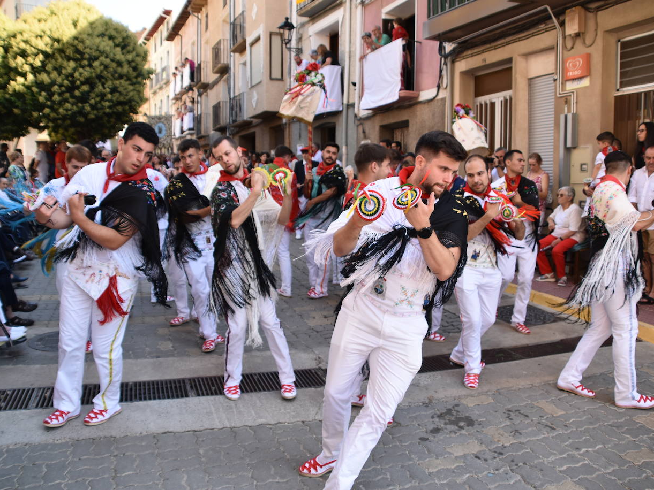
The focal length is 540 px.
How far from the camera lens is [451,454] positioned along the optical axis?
10.9 feet

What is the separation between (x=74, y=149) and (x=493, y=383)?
415cm

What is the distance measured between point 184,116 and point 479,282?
34400 mm

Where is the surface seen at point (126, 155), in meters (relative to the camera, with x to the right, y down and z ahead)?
(-1.31, -0.58, 3.54)

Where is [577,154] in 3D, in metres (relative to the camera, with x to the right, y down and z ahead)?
(4.03, -1.45, 8.69)

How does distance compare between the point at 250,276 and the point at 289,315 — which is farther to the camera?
the point at 289,315

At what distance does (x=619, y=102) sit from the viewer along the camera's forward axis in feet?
27.3

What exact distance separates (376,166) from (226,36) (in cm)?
2626

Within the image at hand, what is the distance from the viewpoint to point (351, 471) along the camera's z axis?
2.53 metres

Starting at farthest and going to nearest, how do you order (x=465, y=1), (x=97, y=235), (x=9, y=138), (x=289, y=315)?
1. (x=9, y=138)
2. (x=465, y=1)
3. (x=289, y=315)
4. (x=97, y=235)

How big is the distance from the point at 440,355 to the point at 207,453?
8.70 feet

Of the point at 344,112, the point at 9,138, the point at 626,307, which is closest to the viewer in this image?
the point at 626,307

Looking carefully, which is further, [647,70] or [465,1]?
[465,1]

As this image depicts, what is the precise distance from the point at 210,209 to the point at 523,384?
3.07 m

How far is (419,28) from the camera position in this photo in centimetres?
1271

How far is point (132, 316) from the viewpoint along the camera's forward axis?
6320 millimetres

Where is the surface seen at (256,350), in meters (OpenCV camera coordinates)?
(-0.68, 1.03, 5.26)

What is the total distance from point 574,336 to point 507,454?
9.68ft

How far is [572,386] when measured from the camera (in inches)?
168

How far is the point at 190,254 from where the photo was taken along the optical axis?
5.18 meters

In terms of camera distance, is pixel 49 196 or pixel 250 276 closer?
pixel 49 196

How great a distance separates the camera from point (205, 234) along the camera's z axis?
5.29 meters

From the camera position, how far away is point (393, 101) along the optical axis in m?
13.1
